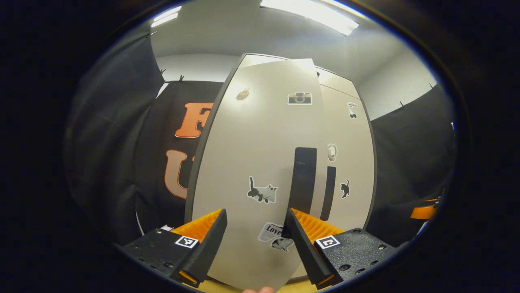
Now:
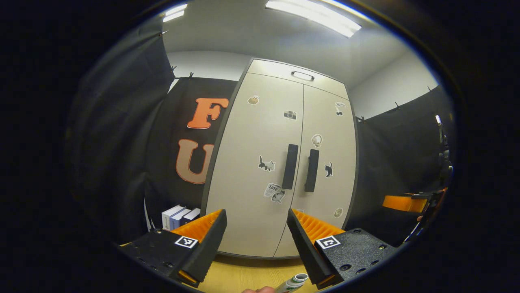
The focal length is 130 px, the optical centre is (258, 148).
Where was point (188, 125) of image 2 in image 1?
[176, 134]
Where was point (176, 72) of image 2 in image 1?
[166, 75]
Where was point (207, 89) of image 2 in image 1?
[197, 93]
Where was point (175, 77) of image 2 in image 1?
[165, 81]
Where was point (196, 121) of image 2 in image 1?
[185, 130]
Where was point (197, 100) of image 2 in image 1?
[186, 105]
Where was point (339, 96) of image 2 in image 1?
[350, 95]
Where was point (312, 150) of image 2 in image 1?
[327, 167]
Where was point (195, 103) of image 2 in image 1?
[184, 109]
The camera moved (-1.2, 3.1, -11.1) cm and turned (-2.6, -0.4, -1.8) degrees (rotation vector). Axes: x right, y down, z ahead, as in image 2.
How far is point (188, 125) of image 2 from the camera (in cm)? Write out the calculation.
In image 1: (176, 134)
Lens distortion: too large to triangulate
Estimated depth ~ 78.5 cm
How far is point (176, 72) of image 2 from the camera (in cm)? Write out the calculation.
In image 1: (166, 75)
Lens distortion: too large to triangulate
Estimated depth ~ 85.3 cm
